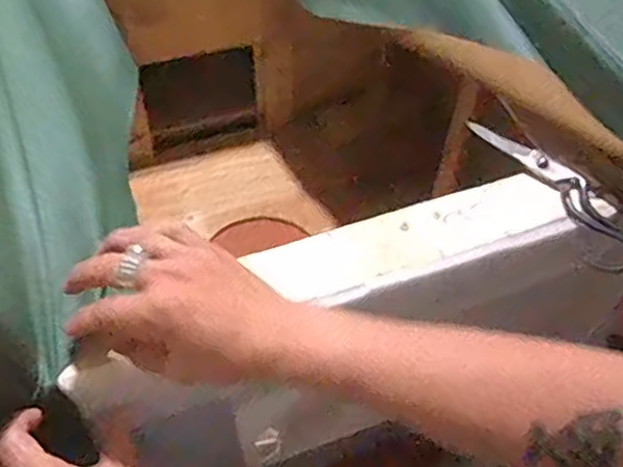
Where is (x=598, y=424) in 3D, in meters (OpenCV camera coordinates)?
(0.167, 0.112, 0.380)

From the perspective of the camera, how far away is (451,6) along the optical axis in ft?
2.36

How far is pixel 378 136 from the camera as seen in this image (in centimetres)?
115.2

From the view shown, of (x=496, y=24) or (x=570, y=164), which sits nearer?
(x=570, y=164)

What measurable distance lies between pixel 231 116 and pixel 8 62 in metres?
0.61

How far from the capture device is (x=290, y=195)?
3.747 ft

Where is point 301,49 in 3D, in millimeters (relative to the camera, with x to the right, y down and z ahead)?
(-16, -302, 1088)

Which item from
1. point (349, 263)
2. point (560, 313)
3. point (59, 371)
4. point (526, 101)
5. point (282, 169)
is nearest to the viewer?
point (59, 371)

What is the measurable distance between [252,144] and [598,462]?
0.92 meters

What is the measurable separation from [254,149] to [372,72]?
0.26 m

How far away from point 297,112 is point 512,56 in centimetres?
58.3

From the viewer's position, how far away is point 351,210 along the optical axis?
1248 mm

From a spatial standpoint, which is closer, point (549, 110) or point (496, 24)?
point (549, 110)

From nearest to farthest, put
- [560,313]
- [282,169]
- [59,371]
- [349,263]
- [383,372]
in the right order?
1. [383,372]
2. [59,371]
3. [349,263]
4. [560,313]
5. [282,169]

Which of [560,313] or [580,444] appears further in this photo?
[560,313]

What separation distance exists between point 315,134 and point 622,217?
0.68m

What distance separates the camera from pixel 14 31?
0.66 m

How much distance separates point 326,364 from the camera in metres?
0.43

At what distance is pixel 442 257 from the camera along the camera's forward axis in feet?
1.86

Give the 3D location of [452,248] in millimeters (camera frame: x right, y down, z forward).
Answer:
(123, 13, 574)

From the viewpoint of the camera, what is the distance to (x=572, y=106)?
60.2cm

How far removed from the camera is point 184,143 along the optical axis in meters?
1.21

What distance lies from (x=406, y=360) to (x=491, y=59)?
35.5 centimetres
